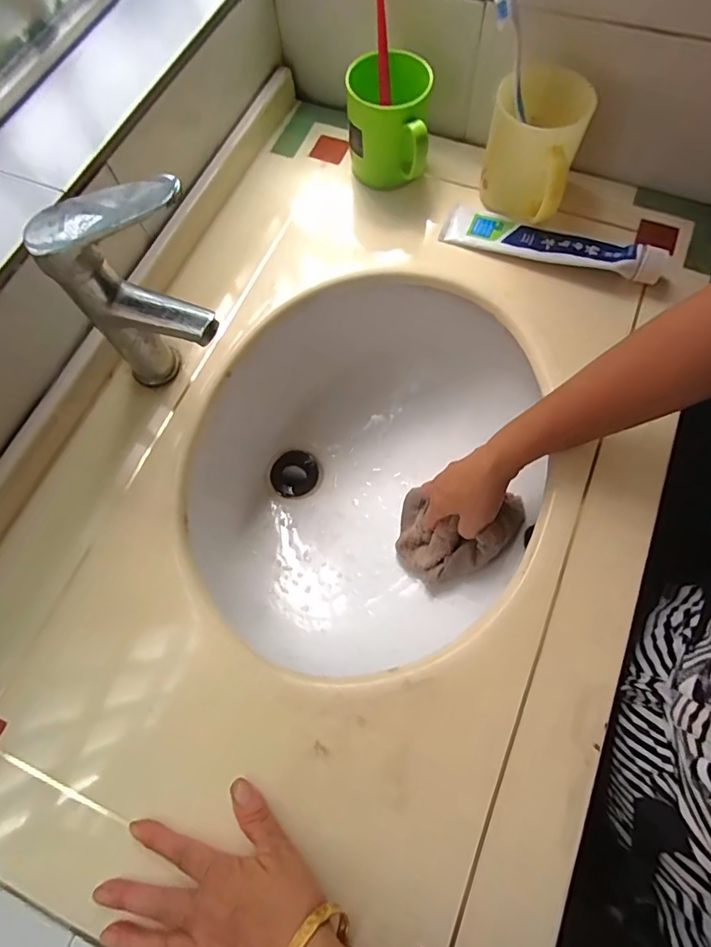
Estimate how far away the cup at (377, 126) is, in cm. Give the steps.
Edges: (390, 50), (390, 190)
True span ≈ 14.8 cm
Span in pixels = 190 − 50 = 140 px
Focal length ≈ 480 px
Depth = focal length × true span ÷ span in pixels = 480 × 14.8 ÷ 140 = 50.7 cm
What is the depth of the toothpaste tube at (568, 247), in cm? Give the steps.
Edges: (444, 222), (666, 269)
True span ≈ 23.1 cm
Span in pixels = √((666 − 444)² + (269 − 222)²) = 227 px
Depth = focal length × true span ÷ span in pixels = 480 × 23.1 ÷ 227 = 48.8 cm
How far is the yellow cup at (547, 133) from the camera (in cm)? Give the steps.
Edges: (559, 66), (503, 216)
True span ≈ 16.0 cm
Span in pixels = √((559 − 503)² + (216 − 66)²) = 160 px
Depth = focal length × true span ÷ span in pixels = 480 × 16.0 ÷ 160 = 48.0 cm
